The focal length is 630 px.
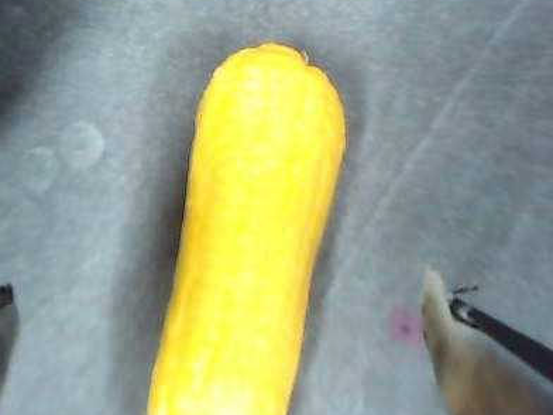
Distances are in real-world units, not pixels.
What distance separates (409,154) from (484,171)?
23 millimetres

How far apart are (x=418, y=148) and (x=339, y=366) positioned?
0.235 feet

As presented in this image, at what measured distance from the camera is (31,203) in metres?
0.200

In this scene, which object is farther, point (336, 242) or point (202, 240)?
point (336, 242)

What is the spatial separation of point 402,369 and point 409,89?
0.285ft

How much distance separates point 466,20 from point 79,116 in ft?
0.427

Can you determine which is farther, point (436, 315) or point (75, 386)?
point (75, 386)

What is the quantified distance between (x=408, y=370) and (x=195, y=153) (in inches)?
3.55

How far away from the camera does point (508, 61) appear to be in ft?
0.685

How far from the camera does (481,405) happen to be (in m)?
0.115

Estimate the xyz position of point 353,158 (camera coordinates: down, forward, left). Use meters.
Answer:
(-0.016, 0.204, -0.024)

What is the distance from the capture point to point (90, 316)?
19.5cm

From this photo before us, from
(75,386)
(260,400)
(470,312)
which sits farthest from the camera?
(75,386)

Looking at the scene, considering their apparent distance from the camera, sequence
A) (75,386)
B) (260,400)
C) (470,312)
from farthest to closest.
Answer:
1. (75,386)
2. (260,400)
3. (470,312)

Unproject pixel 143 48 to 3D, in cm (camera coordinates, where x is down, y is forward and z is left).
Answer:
(-5.3, 20.8, 4.5)

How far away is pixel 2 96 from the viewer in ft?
0.673

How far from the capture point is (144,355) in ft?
0.636

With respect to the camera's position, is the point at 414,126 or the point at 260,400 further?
the point at 414,126

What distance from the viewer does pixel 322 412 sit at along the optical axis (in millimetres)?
192

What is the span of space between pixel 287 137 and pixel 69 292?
0.087 m

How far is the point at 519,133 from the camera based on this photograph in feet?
0.673

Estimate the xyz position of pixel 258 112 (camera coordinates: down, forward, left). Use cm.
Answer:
(-2.5, 16.7, 0.5)

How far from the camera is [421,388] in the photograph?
0.194m
